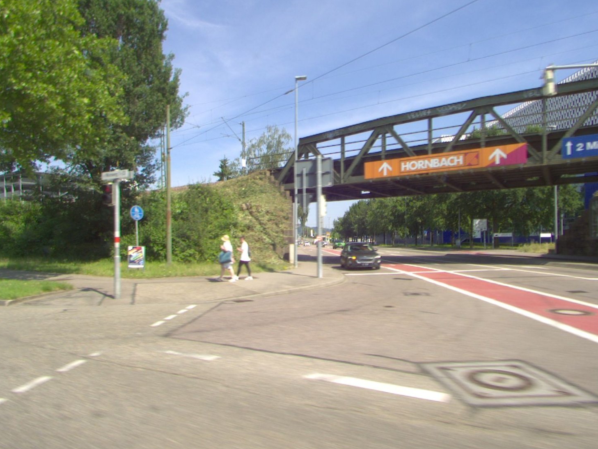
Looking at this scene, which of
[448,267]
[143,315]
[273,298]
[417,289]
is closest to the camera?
[143,315]

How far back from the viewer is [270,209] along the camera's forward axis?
26.1 meters

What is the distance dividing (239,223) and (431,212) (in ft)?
187

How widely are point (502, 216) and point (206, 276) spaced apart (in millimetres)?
46985

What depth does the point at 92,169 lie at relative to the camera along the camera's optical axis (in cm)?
2665

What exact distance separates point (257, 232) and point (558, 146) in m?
16.7

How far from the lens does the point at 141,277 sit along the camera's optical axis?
50.8 feet

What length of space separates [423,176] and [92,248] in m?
22.0

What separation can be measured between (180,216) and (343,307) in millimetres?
17304

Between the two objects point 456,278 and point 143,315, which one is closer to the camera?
point 143,315

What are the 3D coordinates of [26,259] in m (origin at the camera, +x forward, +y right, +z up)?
(26.36, -18.13, -2.27)

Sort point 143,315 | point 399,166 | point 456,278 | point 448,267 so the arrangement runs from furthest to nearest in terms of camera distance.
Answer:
1. point 399,166
2. point 448,267
3. point 456,278
4. point 143,315

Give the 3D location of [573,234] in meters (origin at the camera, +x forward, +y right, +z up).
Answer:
(31.41, 21.12, -0.74)

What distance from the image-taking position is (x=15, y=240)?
34496 mm

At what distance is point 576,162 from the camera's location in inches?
801

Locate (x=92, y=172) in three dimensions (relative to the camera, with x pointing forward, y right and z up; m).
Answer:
(27.20, -14.02, 3.39)

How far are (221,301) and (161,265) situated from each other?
34.5 feet

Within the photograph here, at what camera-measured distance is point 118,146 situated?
22.3 metres

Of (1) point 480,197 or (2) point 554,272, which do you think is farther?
(1) point 480,197

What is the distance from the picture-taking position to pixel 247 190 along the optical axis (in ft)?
93.4

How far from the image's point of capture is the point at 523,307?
29.1ft

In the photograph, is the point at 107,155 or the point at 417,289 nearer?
the point at 417,289

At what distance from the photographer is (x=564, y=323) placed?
23.9 feet
